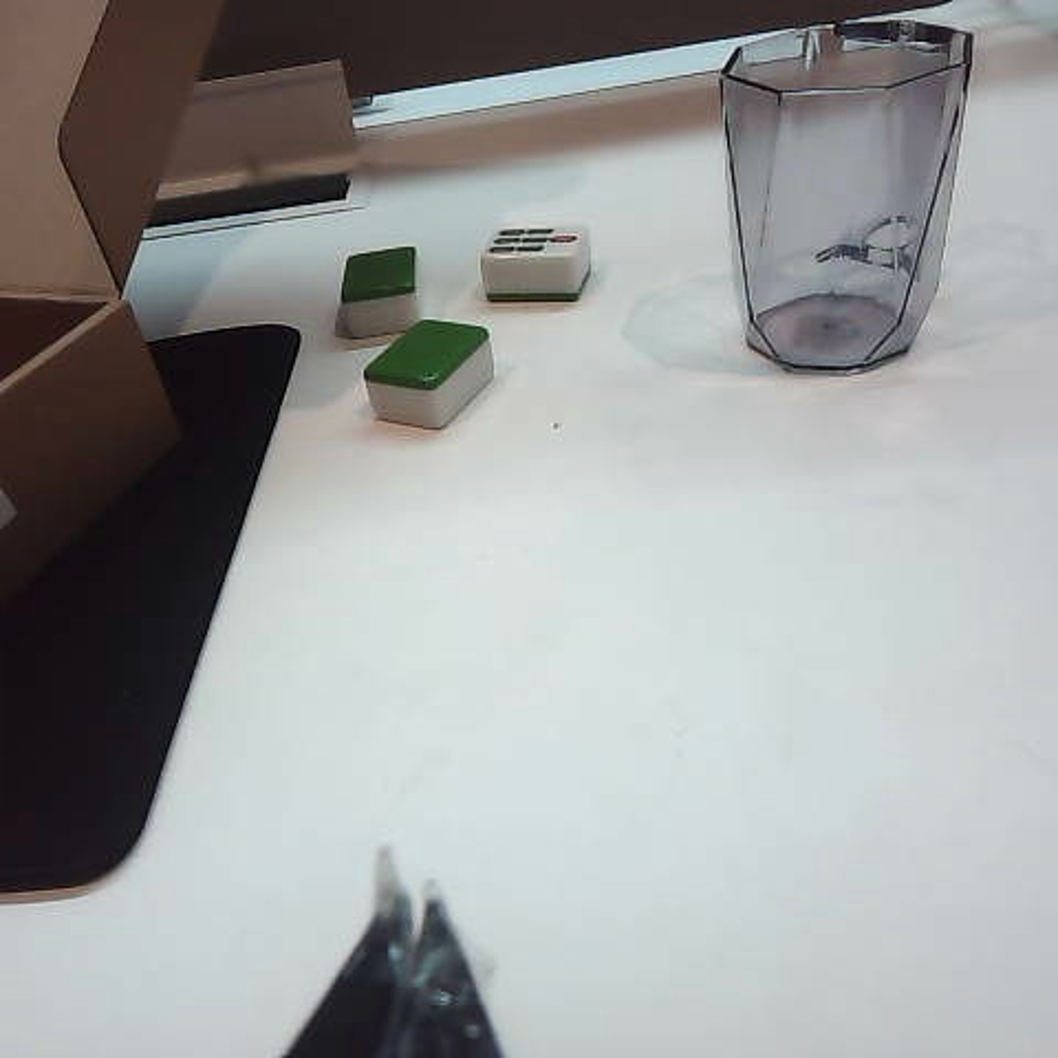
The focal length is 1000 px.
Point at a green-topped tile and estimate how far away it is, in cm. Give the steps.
Pixel: (428, 371)
Opposite edges: (381, 416), (482, 326)
Apparent span = sqrt((482 - 381)**2 + (416 - 326)**2) = 135 px
Real span ~ 5.3 cm
Distance from the camera = focal length * real span / apparent span = 1000 * 5.3 / 135 = 39.3 cm
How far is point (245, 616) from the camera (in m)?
0.309
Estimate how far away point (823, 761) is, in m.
0.238
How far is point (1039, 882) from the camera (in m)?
0.208
